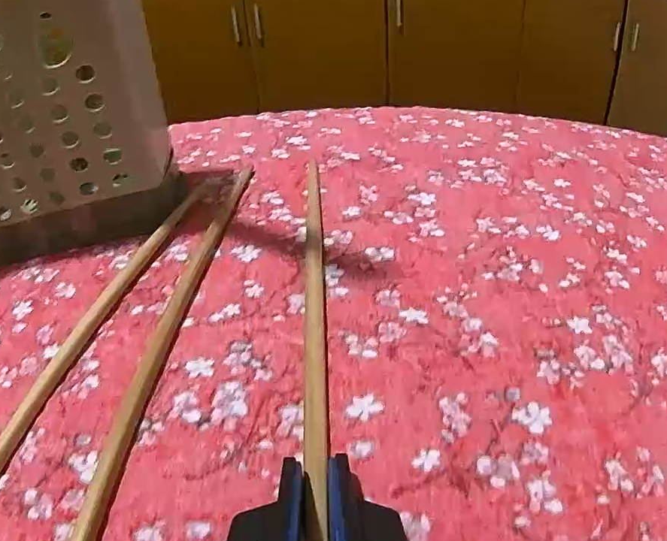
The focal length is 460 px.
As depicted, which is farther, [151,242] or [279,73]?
[279,73]

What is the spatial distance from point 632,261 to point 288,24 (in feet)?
3.899

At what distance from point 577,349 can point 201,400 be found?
136mm

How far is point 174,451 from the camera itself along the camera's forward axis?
0.129 m

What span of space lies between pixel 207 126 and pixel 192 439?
0.242 meters

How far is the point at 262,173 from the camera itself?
25.5cm

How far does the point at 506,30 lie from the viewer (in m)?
1.185

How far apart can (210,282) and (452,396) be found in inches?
4.18

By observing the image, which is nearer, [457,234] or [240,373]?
[240,373]

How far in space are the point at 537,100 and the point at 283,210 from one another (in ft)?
4.644

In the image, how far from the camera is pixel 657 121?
4.517 ft

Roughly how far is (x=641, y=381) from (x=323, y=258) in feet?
0.451

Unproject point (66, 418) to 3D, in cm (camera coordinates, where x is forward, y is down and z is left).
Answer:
(13.7, 4.9, 9.4)

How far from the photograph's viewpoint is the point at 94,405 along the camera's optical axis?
5.57 inches

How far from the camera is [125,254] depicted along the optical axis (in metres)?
0.208

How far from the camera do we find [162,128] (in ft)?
0.713

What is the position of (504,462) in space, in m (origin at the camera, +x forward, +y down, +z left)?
(0.122, 0.055, -0.051)

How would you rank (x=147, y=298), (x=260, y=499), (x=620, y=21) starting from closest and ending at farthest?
1. (x=260, y=499)
2. (x=147, y=298)
3. (x=620, y=21)

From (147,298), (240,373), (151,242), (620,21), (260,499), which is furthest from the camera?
(620,21)

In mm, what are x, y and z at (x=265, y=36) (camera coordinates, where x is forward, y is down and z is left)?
(1156, -653, 175)

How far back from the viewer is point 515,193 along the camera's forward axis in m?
0.237

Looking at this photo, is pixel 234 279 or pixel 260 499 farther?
pixel 234 279

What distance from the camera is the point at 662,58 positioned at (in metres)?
1.206
